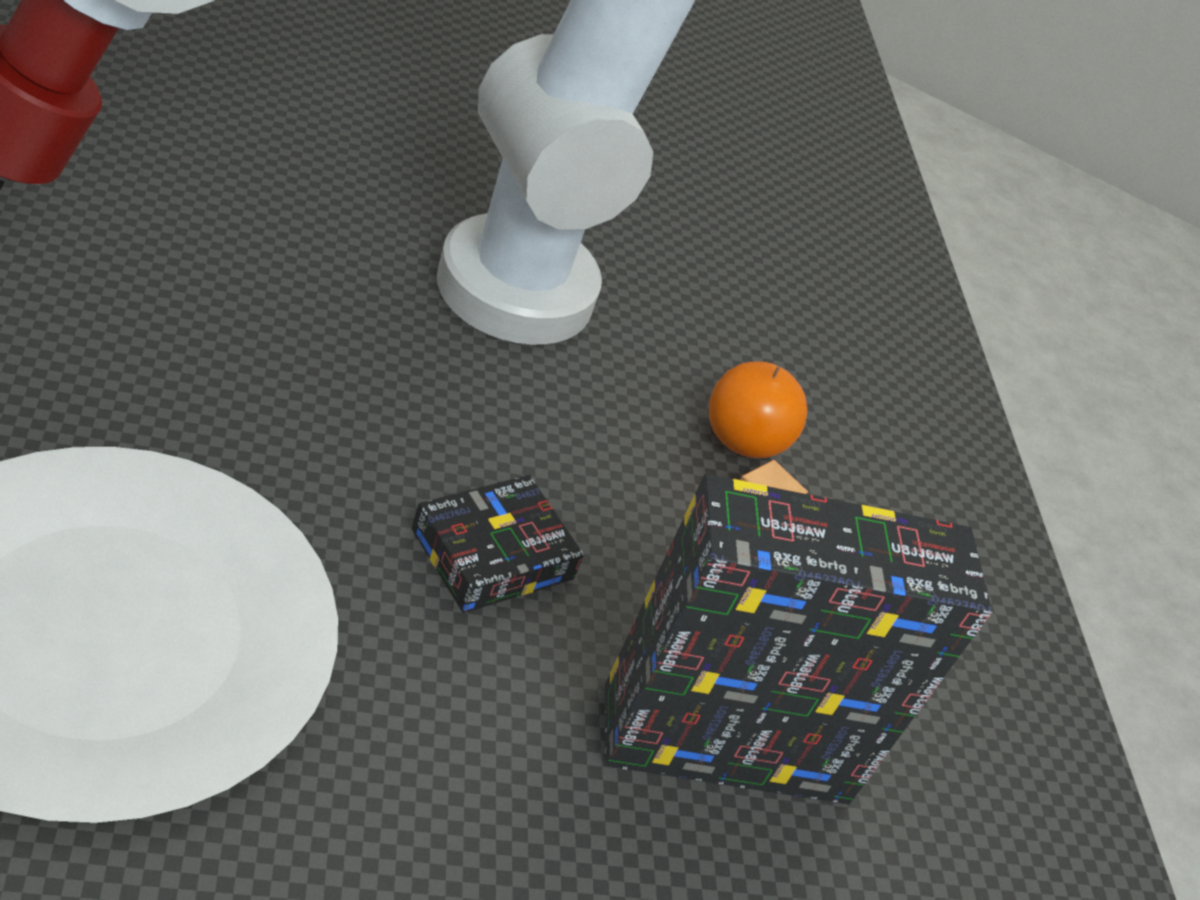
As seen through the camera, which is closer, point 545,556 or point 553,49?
point 545,556

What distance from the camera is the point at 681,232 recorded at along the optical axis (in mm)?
1287

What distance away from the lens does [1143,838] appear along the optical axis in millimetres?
948

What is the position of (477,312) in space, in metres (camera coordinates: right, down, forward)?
(-0.093, -0.104, 1.104)

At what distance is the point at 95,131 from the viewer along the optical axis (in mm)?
1159

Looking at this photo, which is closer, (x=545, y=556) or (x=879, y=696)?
(x=879, y=696)

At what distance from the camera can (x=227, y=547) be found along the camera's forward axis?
897mm

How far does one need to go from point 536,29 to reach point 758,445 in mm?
610

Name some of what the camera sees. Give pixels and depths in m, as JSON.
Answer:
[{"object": "box", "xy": [790, 640], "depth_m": 0.785}]

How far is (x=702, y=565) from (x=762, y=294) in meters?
0.548

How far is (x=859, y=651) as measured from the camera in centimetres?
79.2

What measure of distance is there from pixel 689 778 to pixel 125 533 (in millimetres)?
375

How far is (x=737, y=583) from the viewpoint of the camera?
29.62 inches

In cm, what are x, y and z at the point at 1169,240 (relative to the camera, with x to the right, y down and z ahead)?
(129.6, -47.7, 330.7)

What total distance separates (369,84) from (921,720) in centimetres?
74.9

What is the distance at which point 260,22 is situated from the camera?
1337 millimetres

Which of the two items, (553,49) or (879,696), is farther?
(553,49)

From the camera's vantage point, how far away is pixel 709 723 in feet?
2.755
